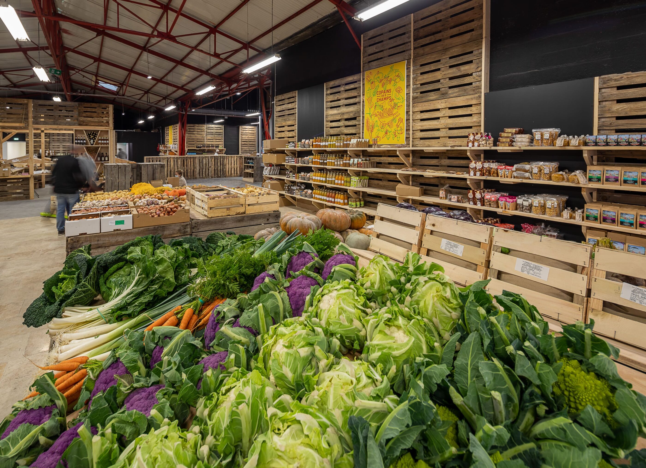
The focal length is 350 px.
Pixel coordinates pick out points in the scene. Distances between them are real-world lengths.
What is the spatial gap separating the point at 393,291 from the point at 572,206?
13.9 ft

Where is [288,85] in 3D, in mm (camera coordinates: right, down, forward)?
(-1043, -4444, 10312)

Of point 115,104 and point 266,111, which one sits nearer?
point 266,111

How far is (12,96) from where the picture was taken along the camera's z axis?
21.4 m

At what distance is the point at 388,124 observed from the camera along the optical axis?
6910 millimetres

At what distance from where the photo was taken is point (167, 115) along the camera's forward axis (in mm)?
26125

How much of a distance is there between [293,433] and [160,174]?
933 centimetres

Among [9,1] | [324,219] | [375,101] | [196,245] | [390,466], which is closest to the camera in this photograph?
[390,466]

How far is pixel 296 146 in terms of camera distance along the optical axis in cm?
945

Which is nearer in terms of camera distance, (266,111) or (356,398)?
(356,398)

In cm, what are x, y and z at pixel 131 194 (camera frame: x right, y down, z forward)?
(-328, -69, 593)

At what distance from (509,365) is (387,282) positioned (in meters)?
0.57

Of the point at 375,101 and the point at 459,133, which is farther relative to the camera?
the point at 375,101

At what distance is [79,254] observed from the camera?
2723mm

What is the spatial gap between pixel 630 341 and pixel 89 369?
2.43 metres

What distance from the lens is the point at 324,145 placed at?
8.19 m

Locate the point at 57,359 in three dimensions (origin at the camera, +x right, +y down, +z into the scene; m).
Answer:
(-1.55, 0.73, 2.01)

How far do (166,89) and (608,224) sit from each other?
69.9 ft

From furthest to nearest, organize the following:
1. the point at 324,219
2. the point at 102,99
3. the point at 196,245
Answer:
the point at 102,99 > the point at 324,219 > the point at 196,245

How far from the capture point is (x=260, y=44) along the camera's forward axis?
35.3 feet

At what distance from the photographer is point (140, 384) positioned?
1.21 m

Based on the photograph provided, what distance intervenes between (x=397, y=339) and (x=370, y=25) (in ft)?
25.7

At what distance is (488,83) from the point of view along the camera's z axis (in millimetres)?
5211
